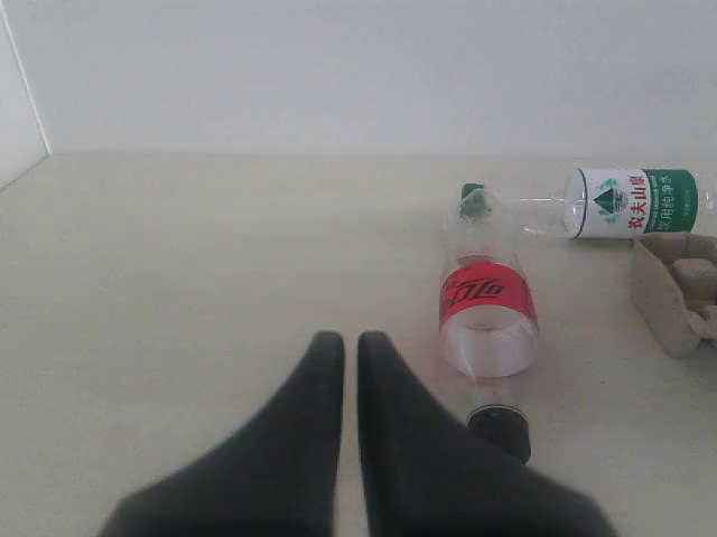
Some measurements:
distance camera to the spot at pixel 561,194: 58.3 cm.
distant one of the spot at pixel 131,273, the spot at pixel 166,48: The spot at pixel 166,48.
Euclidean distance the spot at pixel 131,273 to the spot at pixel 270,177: 21.3 cm.
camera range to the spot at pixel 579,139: 65.6 cm.
